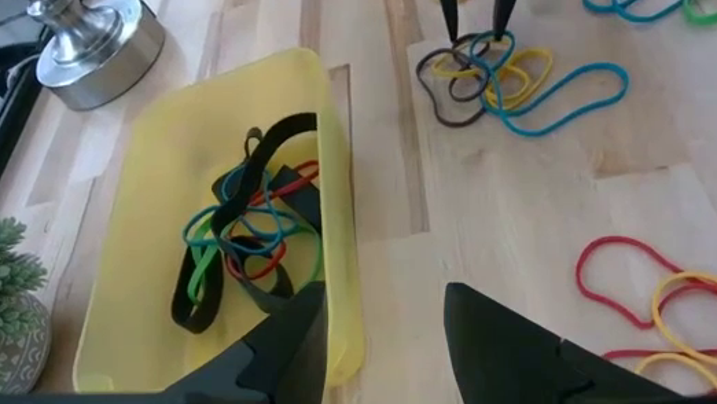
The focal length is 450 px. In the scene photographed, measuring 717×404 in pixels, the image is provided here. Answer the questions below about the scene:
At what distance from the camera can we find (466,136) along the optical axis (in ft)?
0.90

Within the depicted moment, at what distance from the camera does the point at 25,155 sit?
0.43m

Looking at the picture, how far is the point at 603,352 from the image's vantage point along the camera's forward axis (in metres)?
0.19

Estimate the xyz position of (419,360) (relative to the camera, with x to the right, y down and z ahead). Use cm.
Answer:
(3.0, 7.7, 21.4)

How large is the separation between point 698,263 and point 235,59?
360 millimetres

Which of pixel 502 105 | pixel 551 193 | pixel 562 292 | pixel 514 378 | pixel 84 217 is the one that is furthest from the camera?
pixel 84 217

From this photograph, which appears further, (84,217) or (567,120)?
(84,217)

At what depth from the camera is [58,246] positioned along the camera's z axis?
1.124 feet

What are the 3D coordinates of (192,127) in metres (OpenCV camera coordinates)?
(-0.112, -0.051, 0.301)

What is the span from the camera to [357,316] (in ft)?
0.74

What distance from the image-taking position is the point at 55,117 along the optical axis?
0.45 metres

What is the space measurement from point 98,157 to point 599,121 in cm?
38.9

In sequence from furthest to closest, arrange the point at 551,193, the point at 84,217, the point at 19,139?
the point at 19,139 → the point at 84,217 → the point at 551,193

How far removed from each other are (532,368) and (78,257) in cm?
35.6

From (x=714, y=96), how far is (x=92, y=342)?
0.33m

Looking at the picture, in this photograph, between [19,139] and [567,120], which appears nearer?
[567,120]

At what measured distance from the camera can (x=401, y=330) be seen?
224 millimetres

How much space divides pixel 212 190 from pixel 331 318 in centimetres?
16.4

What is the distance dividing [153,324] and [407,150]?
0.595ft

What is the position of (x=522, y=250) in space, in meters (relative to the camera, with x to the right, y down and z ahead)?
(0.083, 0.025, 0.226)

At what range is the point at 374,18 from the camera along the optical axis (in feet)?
1.19

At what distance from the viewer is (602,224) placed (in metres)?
0.22
